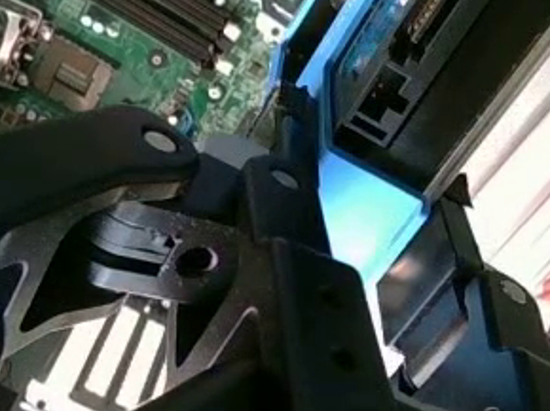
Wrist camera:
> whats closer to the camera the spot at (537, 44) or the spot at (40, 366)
Comparing the spot at (537, 44) and the spot at (40, 366), the smaller distance from the camera belongs to the spot at (537, 44).
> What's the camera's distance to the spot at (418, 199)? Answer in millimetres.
Relative to the camera, the spot at (418, 199) sits at a depth of 140 mm.
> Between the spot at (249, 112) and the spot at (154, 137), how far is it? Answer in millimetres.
The real-world distance between the spot at (154, 137) and the spot at (249, 112) is approximately 356 mm.
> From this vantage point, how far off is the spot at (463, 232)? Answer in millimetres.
From where the picture was taken, the spot at (463, 232) is about 140 mm away.
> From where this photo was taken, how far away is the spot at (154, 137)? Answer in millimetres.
The distance from the camera to the spot at (154, 137) is 113 mm.
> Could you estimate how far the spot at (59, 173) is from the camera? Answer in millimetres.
The range from the camera to the spot at (59, 173) is 94 mm.
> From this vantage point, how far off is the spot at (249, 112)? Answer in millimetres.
In this image, the depth of the spot at (249, 112) is roughly 466 mm.
